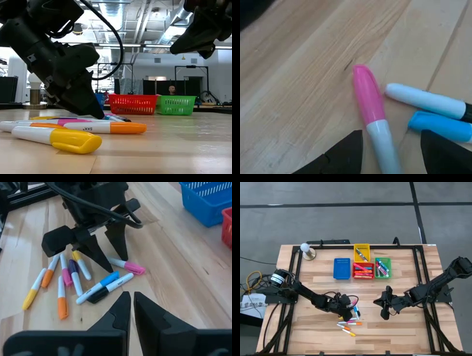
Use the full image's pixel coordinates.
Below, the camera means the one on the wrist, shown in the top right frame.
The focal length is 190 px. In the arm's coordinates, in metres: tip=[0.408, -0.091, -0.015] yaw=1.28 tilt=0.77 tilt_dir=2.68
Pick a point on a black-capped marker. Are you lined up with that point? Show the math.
Black-capped marker: pixel (451, 108)
Going straight down, the gripper lands at: (393, 139)
Offset right in the picture ≈ 0.031 m
Offset up in the picture ≈ 0.015 m
Picture right, in the arm's axes = (cos(yaw), sin(yaw)) = (cos(1.28), sin(1.28)) = (0.287, 0.958)
Picture up, in the arm's axes = (-sin(yaw), cos(yaw)) = (-0.958, 0.287)
Move = offset right * picture right + offset up * picture up = 0.031 * (0.287, 0.958) + 0.015 * (-0.958, 0.287) = (-0.005, 0.034) m
Target = tip + move = (0.408, -0.091) + (-0.005, 0.034) = (0.403, -0.057) m
Distance to move = sqrt((-0.005)^2 + 0.034^2) = 0.034 m
Lined up (within 0.02 m)? 0.034 >= 0.02, so no
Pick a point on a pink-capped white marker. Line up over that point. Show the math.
Pink-capped white marker: pixel (373, 125)
Going straight down, the gripper lands at: (393, 139)
Offset right in the picture ≈ -0.014 m
Offset up in the picture ≈ 0.003 m
Picture right, in the arm's axes = (cos(yaw), sin(yaw)) = (cos(1.28), sin(1.28)) = (0.287, 0.958)
Picture up, in the arm's axes = (-sin(yaw), cos(yaw)) = (-0.958, 0.287)
Move = offset right * picture right + offset up * picture up = -0.014 * (0.287, 0.958) + 0.003 * (-0.958, 0.287) = (-0.007, -0.013) m
Target = tip + move = (0.408, -0.091) + (-0.007, -0.013) = (0.401, -0.104) m
Distance to move = sqrt((-0.007)^2 + (-0.013)^2) = 0.015 m
Lined up before moving (within 0.02 m)? 0.015 < 0.02, so yes
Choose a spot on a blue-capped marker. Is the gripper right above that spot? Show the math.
Blue-capped marker: pixel (468, 131)
Going straight down, the gripper lands at: (393, 139)
Offset right in the picture ≈ 0.039 m
Offset up in the picture ≈ 0.002 m
Picture right, in the arm's axes = (cos(yaw), sin(yaw)) = (cos(1.28), sin(1.28)) = (0.287, 0.958)
Picture up, in the arm's axes = (-sin(yaw), cos(yaw)) = (-0.958, 0.287)
Move = offset right * picture right + offset up * picture up = 0.039 * (0.287, 0.958) + 0.002 * (-0.958, 0.287) = (0.009, 0.038) m
Target = tip + move = (0.408, -0.091) + (0.009, 0.038) = (0.417, -0.053) m
Distance to move = sqrt(0.009^2 + 0.038^2) = 0.039 m
Lined up (within 0.02 m)? 0.039 >= 0.02, so no
